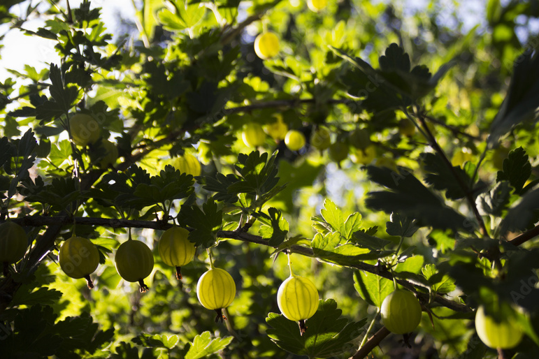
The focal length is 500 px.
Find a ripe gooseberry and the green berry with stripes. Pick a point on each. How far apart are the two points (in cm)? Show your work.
Ripe gooseberry: pixel (298, 299), depth ≈ 22.3 cm
Green berry with stripes: pixel (7, 243), depth ≈ 20.3 cm
Gap in the image plane ≈ 12.3 cm
Depth gap = 22.3 - 20.3 = 2.0 cm
Total distance = √(gap in the image plane² + depth gap²) = √(12.3² + 2.0²) = 12.5 cm
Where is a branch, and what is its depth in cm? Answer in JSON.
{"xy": [225, 236], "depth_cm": 22.2}
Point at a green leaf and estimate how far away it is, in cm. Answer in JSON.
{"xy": [317, 332], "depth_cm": 23.9}
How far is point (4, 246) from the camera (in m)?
0.203
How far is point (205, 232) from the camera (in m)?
0.218
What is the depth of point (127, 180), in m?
0.222
